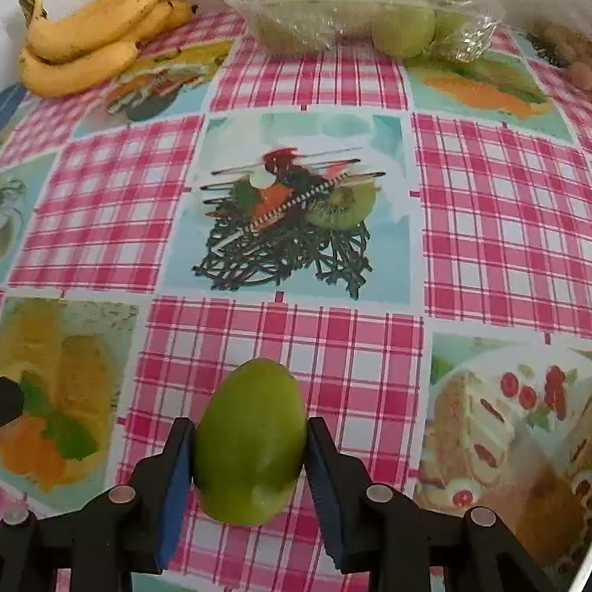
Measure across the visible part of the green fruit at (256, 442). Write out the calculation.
Real span ~ 3.5 cm
Endpoints: (196, 432), (303, 451)
Span in the image = sqrt((303 - 196)**2 + (451 - 432)**2) = 109 px
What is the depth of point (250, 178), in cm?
17.1
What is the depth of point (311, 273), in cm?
14.9
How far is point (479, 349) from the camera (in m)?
0.12
